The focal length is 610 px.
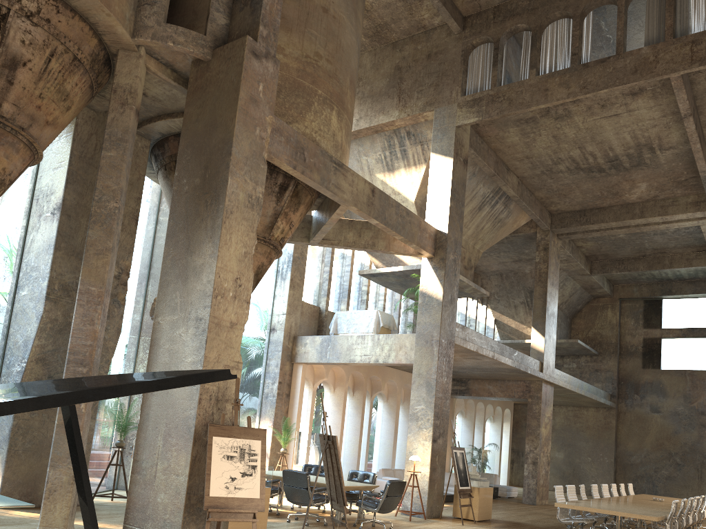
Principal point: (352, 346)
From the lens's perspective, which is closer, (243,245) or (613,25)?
(243,245)

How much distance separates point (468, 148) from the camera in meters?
14.4

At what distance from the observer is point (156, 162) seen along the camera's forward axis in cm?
1096

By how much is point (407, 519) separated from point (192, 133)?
8.29 meters

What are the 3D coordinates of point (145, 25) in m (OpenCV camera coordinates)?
(-2.70, -4.16, 7.86)

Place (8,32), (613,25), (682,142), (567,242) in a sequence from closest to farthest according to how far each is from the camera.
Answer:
(8,32) < (682,142) < (613,25) < (567,242)

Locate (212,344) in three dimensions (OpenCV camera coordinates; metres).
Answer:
(-1.67, -0.02, 7.23)

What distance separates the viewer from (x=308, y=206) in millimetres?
11646

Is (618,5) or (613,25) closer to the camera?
(618,5)

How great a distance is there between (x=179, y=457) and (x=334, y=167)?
5929 millimetres

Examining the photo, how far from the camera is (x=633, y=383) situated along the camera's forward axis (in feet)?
86.4

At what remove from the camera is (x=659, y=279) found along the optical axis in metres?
25.8

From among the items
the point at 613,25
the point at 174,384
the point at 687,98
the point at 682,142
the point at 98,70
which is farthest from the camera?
the point at 613,25

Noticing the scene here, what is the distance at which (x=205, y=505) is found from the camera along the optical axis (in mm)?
6527

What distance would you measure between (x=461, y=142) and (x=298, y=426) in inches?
318

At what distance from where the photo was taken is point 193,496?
6.98m

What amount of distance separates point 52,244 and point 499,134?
10836mm

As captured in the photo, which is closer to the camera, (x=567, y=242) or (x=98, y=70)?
(x=98, y=70)

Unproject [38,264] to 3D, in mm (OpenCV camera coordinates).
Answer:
(-4901, -1284, 9455)

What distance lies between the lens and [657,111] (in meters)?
13.6

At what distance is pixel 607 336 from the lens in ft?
88.6

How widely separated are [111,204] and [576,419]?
23940 mm

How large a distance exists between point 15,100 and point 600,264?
21.7 metres
